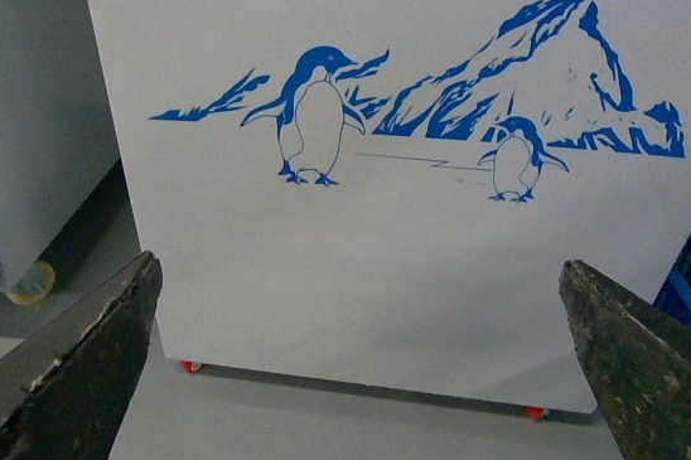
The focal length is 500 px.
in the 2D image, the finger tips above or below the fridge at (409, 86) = below
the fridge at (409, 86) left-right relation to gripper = right
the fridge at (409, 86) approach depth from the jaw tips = 26.8 centimetres
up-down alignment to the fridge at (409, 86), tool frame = down 6.3 centimetres
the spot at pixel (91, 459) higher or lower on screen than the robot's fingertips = lower
